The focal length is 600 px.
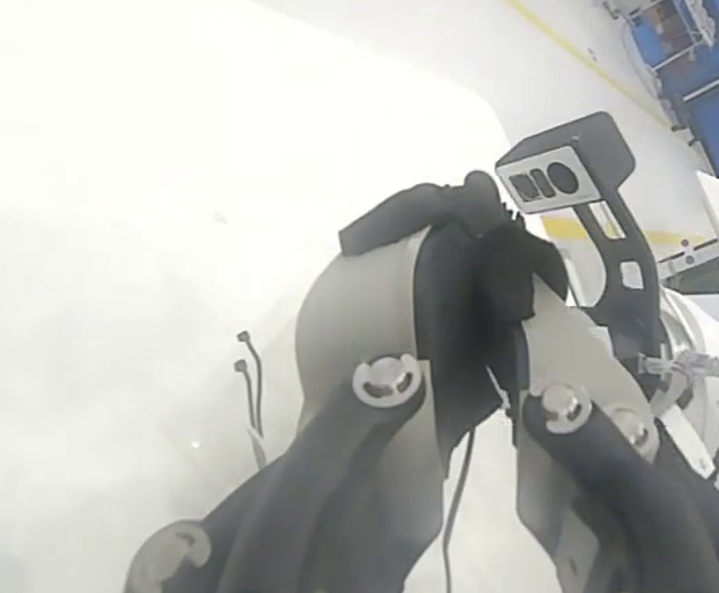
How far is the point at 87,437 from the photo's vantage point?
11.44 inches

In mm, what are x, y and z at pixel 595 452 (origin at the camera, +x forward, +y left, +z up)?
(81, -34, -22)

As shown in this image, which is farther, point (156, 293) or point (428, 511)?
point (156, 293)

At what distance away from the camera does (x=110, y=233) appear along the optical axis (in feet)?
1.09

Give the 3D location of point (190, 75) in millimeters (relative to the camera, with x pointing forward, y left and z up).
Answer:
(411, 102, 145)

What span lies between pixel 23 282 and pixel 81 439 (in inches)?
2.83

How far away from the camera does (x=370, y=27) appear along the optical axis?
6.742ft

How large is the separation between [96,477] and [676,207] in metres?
4.69

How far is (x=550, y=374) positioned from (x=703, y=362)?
22.9 cm

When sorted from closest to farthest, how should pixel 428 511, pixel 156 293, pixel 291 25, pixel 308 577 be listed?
pixel 308 577 < pixel 428 511 < pixel 156 293 < pixel 291 25

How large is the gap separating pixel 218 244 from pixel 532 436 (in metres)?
0.31

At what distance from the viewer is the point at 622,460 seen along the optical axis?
78mm

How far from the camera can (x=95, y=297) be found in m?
0.32

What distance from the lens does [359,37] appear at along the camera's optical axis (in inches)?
78.21

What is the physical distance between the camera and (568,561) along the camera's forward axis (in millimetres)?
86

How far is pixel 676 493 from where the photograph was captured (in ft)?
0.24

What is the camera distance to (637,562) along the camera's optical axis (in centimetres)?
6.8

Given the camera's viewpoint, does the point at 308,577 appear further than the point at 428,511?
No

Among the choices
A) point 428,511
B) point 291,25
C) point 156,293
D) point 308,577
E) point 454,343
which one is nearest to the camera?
point 308,577

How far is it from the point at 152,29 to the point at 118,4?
0.02 m

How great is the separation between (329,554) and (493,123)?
2.408ft

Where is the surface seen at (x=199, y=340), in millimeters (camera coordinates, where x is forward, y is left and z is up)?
(344, 76, -21)
